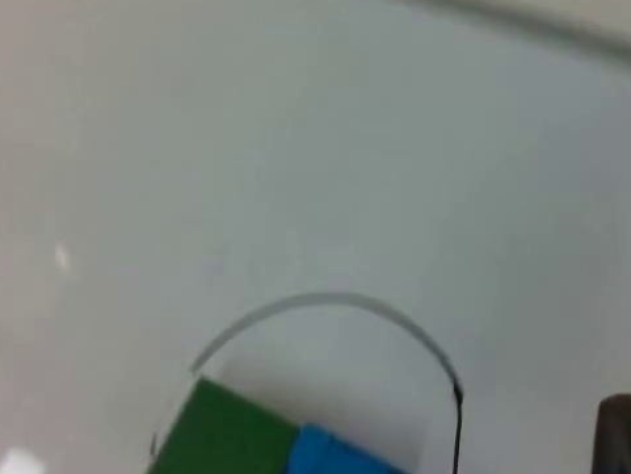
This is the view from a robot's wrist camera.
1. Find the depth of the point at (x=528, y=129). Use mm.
442
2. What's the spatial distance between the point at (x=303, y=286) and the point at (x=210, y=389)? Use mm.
89
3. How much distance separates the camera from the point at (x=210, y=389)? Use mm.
354
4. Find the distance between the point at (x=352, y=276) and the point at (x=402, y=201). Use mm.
51
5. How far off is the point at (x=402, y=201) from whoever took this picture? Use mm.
435
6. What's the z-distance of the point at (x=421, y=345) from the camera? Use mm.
402
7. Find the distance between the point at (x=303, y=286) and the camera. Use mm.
422
